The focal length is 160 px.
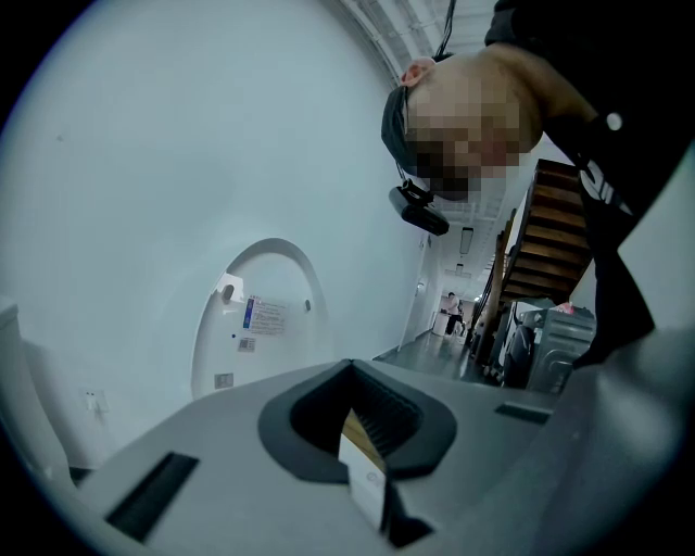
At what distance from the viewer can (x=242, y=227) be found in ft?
1.267

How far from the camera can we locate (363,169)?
790 millimetres

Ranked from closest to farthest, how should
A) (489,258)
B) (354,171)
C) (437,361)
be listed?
1. (354,171)
2. (437,361)
3. (489,258)

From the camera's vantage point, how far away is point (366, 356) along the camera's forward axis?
120.5 centimetres

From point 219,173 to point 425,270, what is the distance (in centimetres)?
269.0

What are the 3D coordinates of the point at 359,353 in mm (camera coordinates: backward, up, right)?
(-1099, -516, 74)

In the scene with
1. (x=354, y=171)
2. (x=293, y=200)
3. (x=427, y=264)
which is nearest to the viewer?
(x=293, y=200)

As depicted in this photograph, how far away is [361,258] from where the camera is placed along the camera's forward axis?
90.9 cm

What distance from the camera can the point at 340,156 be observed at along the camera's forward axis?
0.640m

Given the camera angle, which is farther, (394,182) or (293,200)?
(394,182)

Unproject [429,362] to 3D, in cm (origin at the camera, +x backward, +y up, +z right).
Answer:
(-211.3, -119.4, 116.2)

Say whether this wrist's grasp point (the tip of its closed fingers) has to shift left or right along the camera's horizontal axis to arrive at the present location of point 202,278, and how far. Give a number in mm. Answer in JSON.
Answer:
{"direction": "left", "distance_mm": 353}

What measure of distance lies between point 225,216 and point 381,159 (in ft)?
3.298

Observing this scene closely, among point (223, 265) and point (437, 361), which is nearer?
point (223, 265)

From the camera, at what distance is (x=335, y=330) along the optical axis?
2.683 ft

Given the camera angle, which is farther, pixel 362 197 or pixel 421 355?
pixel 421 355

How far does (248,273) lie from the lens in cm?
38.9

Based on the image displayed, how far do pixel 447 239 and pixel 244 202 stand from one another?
12.649 feet

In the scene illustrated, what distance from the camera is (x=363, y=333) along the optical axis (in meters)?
1.094

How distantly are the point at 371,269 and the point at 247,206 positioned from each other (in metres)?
0.790

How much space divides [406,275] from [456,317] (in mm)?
4751

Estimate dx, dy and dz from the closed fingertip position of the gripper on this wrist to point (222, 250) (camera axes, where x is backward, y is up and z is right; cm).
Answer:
(-23.8, 12.8, -32.5)

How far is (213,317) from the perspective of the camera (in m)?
0.311

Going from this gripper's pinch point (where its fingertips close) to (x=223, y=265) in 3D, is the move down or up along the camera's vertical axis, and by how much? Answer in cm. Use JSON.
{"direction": "up", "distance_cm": 9.0}

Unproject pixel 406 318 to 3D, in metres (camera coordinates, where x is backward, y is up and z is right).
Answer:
(-2.086, -0.512, 0.757)

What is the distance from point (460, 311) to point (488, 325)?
335.0 centimetres

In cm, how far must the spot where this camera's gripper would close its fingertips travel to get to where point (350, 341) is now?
91.8
